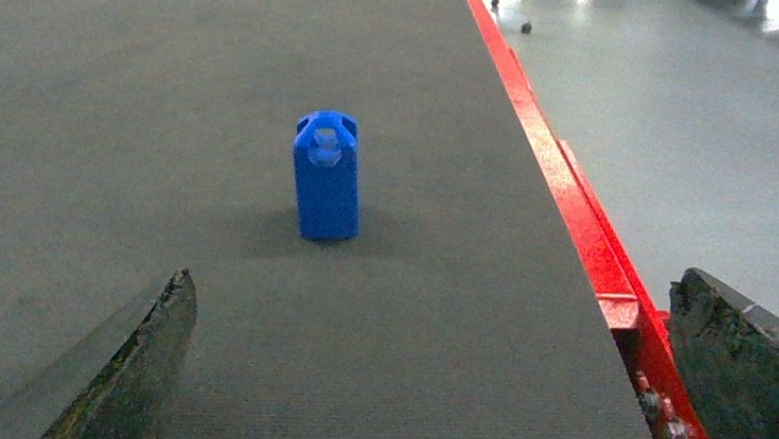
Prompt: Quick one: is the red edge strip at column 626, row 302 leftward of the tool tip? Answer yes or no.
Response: no

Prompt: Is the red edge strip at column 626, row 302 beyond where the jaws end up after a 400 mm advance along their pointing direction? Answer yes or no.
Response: no

